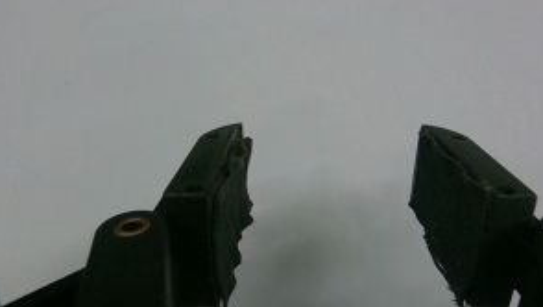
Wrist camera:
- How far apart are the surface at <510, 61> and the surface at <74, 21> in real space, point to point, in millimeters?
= 252
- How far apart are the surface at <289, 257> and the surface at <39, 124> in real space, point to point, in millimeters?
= 137
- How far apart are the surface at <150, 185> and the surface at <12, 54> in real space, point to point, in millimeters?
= 131
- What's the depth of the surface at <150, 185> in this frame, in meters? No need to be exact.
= 0.17
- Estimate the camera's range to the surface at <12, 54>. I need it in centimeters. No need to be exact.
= 23
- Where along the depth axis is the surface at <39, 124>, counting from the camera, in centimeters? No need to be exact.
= 20
